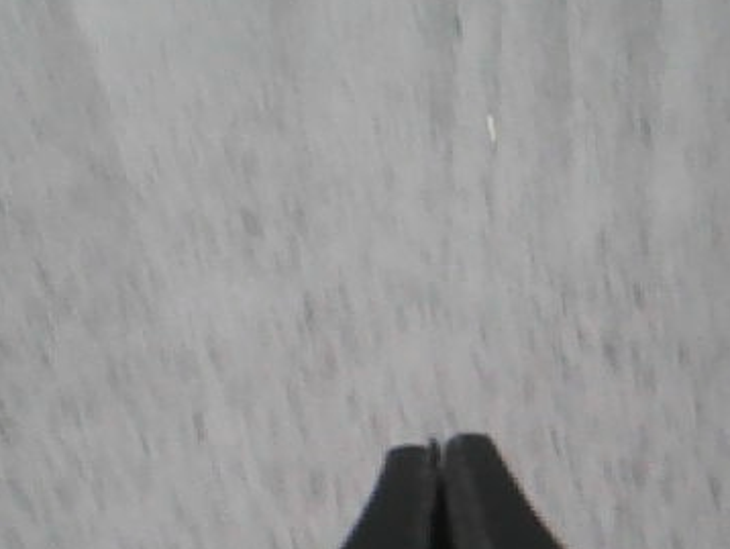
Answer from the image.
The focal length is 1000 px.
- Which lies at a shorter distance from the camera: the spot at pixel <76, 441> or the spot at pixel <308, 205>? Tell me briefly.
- The spot at pixel <76, 441> is closer to the camera.
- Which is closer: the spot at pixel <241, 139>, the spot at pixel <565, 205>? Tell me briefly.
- The nearer one is the spot at pixel <565, 205>.
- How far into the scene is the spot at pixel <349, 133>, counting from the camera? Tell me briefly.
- I'd estimate 29.4 cm.
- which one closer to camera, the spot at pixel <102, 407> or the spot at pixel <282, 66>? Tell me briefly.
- The spot at pixel <102, 407> is in front.
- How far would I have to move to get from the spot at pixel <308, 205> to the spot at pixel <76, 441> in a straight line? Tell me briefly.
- Just about 8.9 cm.
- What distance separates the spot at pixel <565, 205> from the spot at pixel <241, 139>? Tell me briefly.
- Around 10.2 cm.
